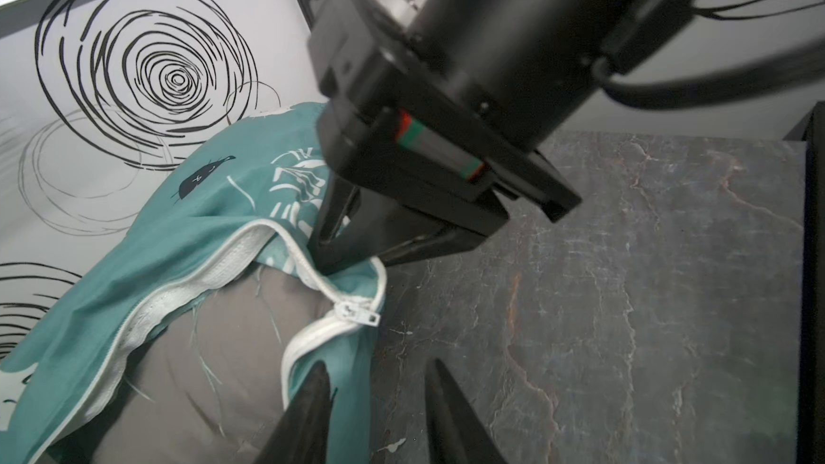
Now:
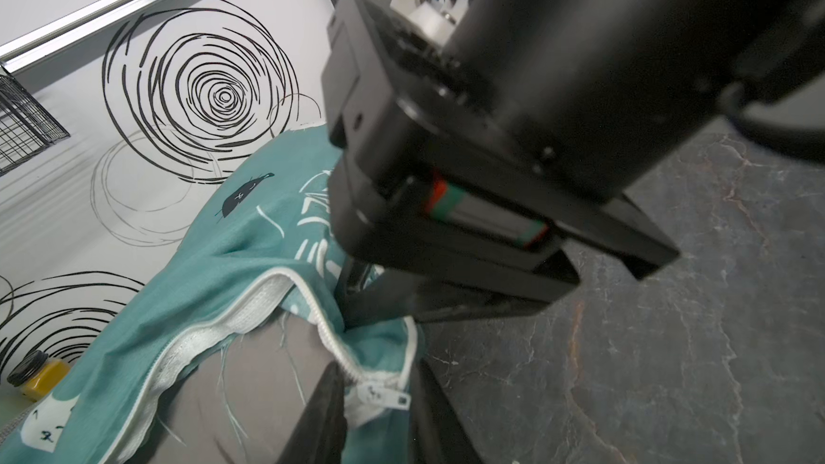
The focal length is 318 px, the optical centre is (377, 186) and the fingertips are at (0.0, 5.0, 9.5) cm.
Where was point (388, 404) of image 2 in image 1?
[361, 321]
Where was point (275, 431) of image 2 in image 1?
[250, 373]
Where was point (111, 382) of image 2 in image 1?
[79, 340]
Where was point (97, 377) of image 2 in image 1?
[64, 334]
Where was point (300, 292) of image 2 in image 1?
[280, 238]
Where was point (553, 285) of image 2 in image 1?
[488, 218]
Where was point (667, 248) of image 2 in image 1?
[574, 196]
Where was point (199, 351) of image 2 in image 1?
[171, 309]
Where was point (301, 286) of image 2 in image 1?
[281, 233]
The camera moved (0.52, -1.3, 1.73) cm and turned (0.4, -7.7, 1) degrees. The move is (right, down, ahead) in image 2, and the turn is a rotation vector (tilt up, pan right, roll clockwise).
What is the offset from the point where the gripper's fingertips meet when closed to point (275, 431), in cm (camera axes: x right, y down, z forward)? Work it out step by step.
Same point in image 1: (250, 373)
Lens distortion: small
Corrected for the turn = (250, 373) rotated by (-0.4, 7.7, -1) degrees = (300, 370)
Disparity in y = 370 - 431 = -61 px
Pixels from centre = 370 - 186 = 184 px
Depth = (focal length * move down - pixels from centre * move ahead) / disparity = (318 * (-1.3) - 184 * 1.73) / (-61) = (-413.4 - 318.32) / (-61) = -731.72 / (-61) = 12.0 cm
Right of the camera ~ -3.9 cm
Down from the camera ~ 8.7 cm
From the fingertips = (right, down, depth) - fingertips = (-3.9, 8.7, 12.0) - (0.0, 5.0, 9.5) = (-3.9, 3.7, 2.5) cm
Between the fingers? no
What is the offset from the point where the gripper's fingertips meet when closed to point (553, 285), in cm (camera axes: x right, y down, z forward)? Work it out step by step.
Same point in image 1: (488, 218)
Lens distortion: small
Corrected for the turn = (488, 218) rotated by (-0.4, 7.7, -1) degrees = (539, 220)
Disparity in y = 220 - 285 = -65 px
Pixels from centre = 220 - 186 = 34 px
Depth = (focal length * move down - pixels from centre * move ahead) / disparity = (318 * (-1.3) - 34 * 1.73) / (-65) = (-413.4 - 58.82) / (-65) = -472.22 / (-65) = 7.3 cm
Right of the camera ~ 4.0 cm
Down from the camera ~ 2.1 cm
From the fingertips = (right, down, depth) - fingertips = (4.0, 2.1, 7.3) - (0.0, 5.0, 9.5) = (4.0, -2.9, -2.2) cm
Between the fingers? no
